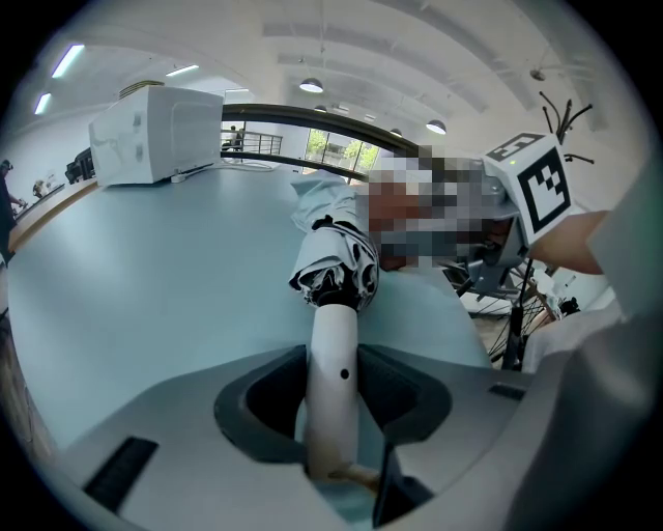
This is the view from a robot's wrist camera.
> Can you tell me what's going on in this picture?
A gripper holds the white handle of a folded umbrella over a pale blue-green table in a bright room, while a second device with a black-and-white marker is held nearby on the right.
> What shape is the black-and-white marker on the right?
Square
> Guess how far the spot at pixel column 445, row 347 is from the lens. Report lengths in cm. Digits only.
13.6
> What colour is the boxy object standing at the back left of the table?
White
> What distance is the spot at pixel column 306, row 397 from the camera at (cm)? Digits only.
7.7
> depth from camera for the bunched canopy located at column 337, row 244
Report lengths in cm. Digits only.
11.2
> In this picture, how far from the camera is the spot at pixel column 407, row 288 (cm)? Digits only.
19.6
